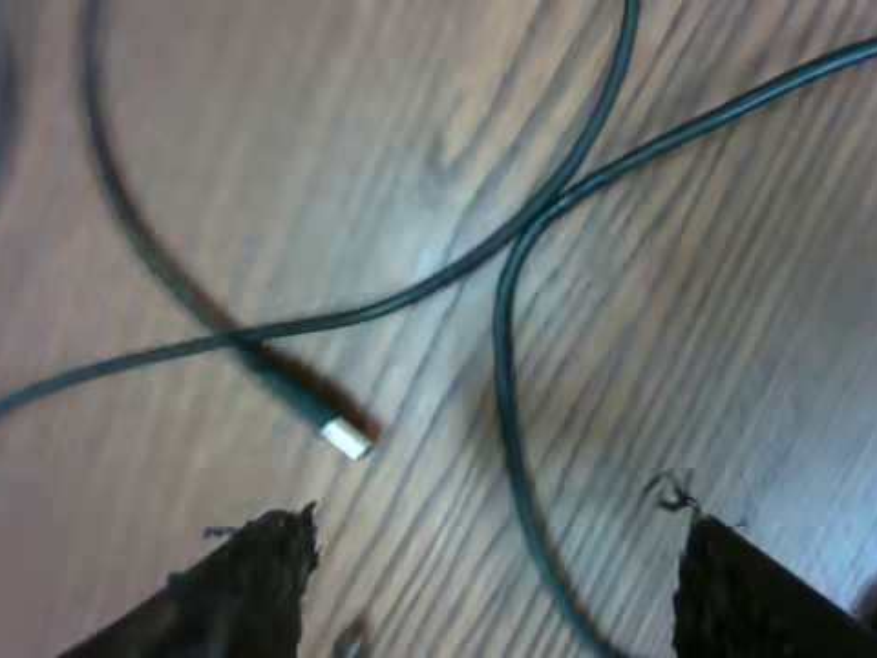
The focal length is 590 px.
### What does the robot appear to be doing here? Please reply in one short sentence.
It seems to be handling or getting ready to pick up a dark cable lying on a wooden surface.

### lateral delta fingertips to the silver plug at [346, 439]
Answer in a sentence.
Lining my fingers up with the silver plug at [346, 439] takes a sideways move of 43 mm left.

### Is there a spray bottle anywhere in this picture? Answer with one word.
No

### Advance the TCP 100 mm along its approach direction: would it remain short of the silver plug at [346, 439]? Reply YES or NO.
NO.

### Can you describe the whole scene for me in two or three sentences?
Dark cables curve and cross over one another on a brownish wooden surface with visible grain. One of them ends in a shiny silver tip, left of the middle. Two black gripper fingers reach in from the bottom corners, and parts of the picture are blurry.

